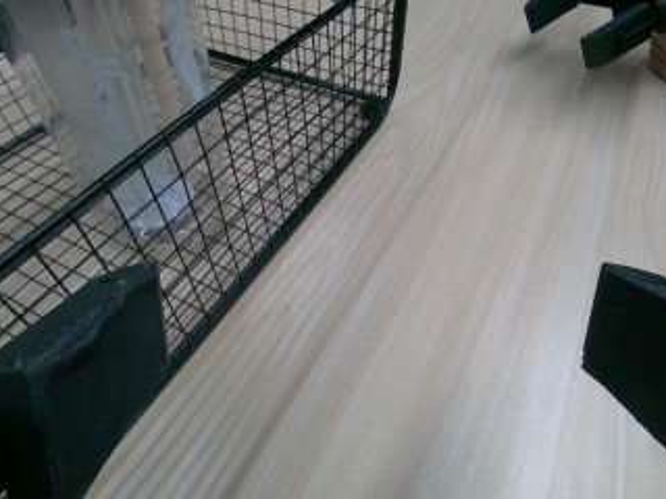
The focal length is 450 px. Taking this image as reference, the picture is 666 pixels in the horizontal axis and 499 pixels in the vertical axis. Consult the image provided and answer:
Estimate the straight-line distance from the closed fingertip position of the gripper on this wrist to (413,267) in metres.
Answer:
0.13

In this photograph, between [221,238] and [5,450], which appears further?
[221,238]

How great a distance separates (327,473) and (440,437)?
4.8 centimetres

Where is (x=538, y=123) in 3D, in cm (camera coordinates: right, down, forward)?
(14.9, -9.1, 32.5)

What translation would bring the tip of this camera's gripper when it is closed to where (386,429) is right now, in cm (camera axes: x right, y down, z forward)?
(1.2, 6.7, 7.4)

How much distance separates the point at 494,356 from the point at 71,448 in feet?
0.61

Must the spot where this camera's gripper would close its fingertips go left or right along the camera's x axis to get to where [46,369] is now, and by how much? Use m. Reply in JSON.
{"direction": "left", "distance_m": 0.046}

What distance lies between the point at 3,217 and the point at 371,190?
219 mm

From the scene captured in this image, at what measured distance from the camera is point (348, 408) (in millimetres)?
193

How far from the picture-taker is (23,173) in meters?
0.29

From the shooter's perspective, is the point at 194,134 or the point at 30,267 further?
the point at 30,267

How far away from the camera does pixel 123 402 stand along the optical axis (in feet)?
0.24

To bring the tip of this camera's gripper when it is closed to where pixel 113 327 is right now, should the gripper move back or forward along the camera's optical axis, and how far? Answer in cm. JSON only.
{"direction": "back", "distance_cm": 4.3}

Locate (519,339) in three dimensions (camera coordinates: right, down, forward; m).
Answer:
(0.088, 0.043, 0.213)

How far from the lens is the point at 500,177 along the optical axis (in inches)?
11.32

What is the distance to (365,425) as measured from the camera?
189 millimetres

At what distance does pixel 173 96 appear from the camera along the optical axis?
0.586 ft

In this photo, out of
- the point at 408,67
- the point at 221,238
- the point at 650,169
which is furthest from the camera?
the point at 408,67

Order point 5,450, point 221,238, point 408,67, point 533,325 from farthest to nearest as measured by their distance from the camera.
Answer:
point 408,67
point 221,238
point 533,325
point 5,450

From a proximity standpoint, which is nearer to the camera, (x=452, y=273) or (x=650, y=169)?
(x=452, y=273)

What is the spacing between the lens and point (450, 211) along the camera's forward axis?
269 millimetres

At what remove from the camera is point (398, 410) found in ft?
0.63

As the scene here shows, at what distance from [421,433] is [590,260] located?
0.450 feet

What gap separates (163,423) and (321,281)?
9.8cm

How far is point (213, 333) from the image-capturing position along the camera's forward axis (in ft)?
0.71

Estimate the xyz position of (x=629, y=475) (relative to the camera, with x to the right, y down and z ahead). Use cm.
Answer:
(11.6, 8.8, 17.4)

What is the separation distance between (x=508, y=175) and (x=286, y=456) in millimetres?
215
